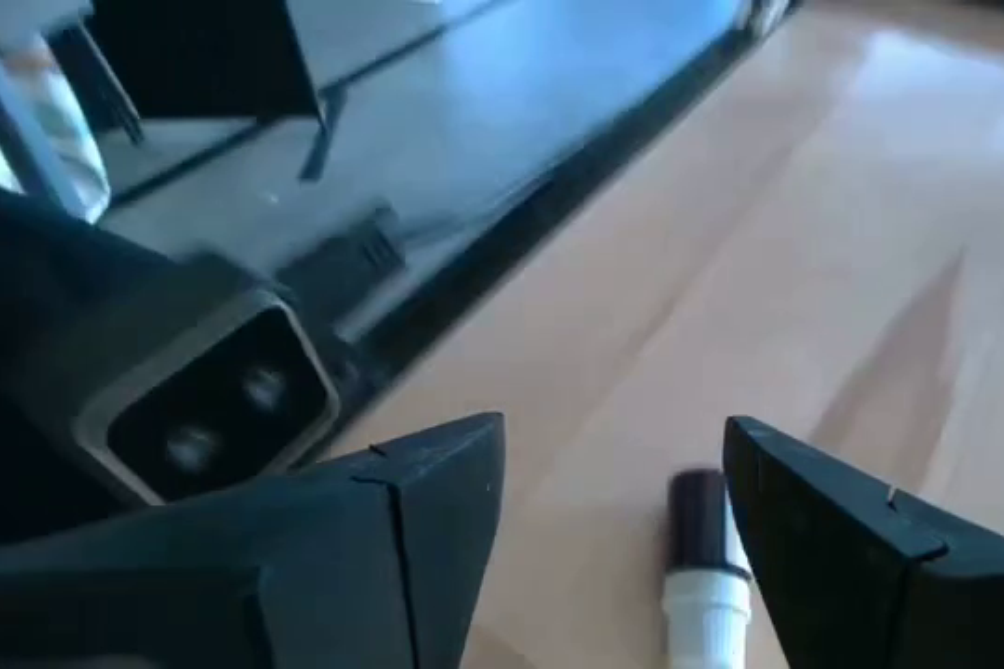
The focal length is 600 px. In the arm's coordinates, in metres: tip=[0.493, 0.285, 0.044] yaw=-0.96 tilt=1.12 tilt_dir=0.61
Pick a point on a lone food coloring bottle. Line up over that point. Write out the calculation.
Lone food coloring bottle: pixel (703, 560)
Where the gripper would land: (609, 541)
Offset right in the image ≈ 0.020 m
Offset up in the image ≈ -0.008 m
Image right, in the arm's axes = (cos(yaw), sin(yaw)) = (cos(-0.96), sin(-0.96)) = (0.574, -0.819)
Image up, in the arm's axes = (-sin(yaw), cos(yaw)) = (0.819, 0.574)
Move = offset right * image right + offset up * image up = 0.020 * (0.574, -0.819) + (-0.008) * (0.819, 0.574) = (0.005, -0.021) m
New position = tip + move = (0.493, 0.285) + (0.005, -0.021) = (0.498, 0.264) m
Length of the move = sqrt(0.005^2 + (-0.021)^2) = 0.022 m
Lined up before moving (within 0.02 m)? 0.022 >= 0.02, so no
